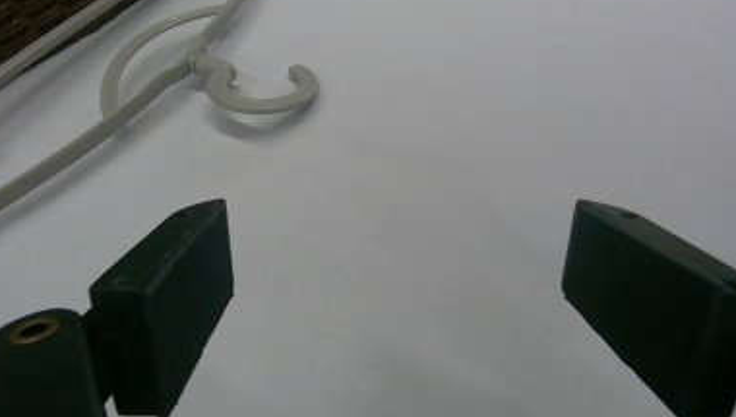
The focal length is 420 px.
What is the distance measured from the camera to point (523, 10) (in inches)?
11.52

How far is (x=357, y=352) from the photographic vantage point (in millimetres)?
174

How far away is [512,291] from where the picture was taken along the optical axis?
184 mm

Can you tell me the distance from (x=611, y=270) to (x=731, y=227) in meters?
0.16

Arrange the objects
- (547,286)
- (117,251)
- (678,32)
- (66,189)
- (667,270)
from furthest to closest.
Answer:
(678,32) → (66,189) → (117,251) → (547,286) → (667,270)

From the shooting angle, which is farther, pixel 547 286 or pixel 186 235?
pixel 547 286

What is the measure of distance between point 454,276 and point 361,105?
119mm

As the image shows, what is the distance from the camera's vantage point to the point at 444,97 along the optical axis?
0.25m

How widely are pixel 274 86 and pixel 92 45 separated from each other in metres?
0.16

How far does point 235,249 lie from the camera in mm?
205

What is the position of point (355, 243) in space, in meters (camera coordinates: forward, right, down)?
(0.202, -0.006, 0.017)

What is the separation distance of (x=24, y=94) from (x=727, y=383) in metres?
0.38

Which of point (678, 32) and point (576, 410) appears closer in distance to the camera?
point (576, 410)

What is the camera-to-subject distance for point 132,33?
313 millimetres

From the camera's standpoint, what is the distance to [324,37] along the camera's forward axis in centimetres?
29.2

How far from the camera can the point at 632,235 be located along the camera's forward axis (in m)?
0.08

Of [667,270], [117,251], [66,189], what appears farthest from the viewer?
[66,189]

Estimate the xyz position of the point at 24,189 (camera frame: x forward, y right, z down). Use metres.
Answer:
(0.229, -0.194, -0.011)

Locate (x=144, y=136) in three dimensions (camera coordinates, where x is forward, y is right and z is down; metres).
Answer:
(0.252, -0.137, -0.044)

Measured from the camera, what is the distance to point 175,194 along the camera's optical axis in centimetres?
22.6

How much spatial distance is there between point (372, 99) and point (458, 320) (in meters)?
0.14

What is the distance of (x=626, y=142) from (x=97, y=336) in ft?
0.80

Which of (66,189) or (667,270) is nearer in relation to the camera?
(667,270)
